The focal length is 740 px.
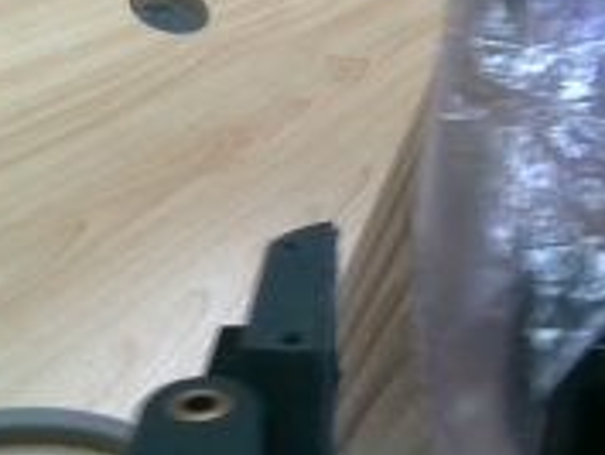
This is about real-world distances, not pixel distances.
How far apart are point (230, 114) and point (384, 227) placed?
21.2 centimetres

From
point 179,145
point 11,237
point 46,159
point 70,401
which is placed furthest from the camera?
point 179,145

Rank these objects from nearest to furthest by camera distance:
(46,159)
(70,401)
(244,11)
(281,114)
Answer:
(70,401) < (46,159) < (281,114) < (244,11)

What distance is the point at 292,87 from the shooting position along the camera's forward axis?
458mm

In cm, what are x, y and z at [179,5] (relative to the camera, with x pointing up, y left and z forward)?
(14.0, 7.7, 47.7)

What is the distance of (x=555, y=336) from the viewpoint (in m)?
0.076

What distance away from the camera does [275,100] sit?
0.444m

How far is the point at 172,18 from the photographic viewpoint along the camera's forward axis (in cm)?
46.6

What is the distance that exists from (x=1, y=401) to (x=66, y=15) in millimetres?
242

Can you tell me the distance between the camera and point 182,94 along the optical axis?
427 millimetres

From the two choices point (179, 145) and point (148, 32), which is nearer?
point (179, 145)

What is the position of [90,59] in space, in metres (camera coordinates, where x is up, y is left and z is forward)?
(0.093, 0.117, 0.425)

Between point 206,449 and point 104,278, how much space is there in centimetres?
28.6

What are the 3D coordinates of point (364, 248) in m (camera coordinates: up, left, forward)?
(-0.007, -0.021, 0.251)

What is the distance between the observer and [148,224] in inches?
14.39

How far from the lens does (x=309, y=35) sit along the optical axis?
0.494 m

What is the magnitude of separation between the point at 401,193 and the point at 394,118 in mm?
249

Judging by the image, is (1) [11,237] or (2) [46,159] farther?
(2) [46,159]

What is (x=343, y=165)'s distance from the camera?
42.6cm

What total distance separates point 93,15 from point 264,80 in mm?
106

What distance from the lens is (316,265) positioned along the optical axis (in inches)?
3.78

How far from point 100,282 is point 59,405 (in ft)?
0.201
